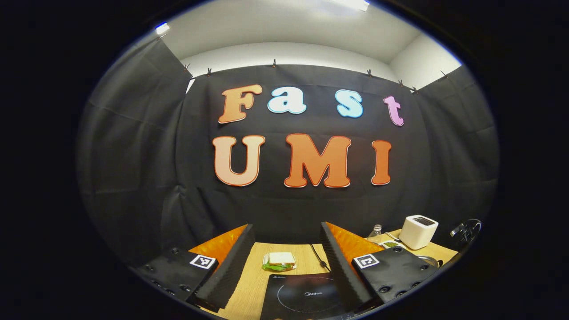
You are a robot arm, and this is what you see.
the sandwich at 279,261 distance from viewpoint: 37.7 centimeters
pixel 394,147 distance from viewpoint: 67.2 centimeters
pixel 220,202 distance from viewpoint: 69.3 centimeters
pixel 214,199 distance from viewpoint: 69.8 centimeters
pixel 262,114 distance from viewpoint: 74.2 centimeters
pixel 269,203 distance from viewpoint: 67.4 centimeters
